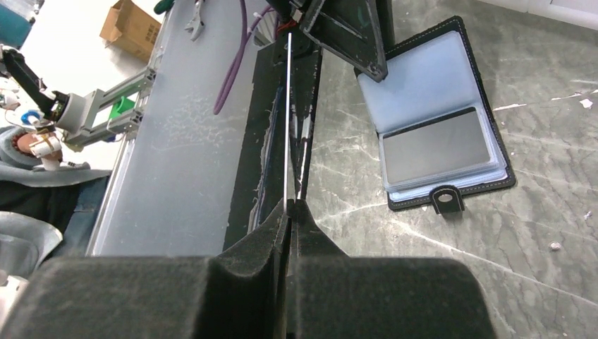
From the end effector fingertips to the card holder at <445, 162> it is 17.3 cm.
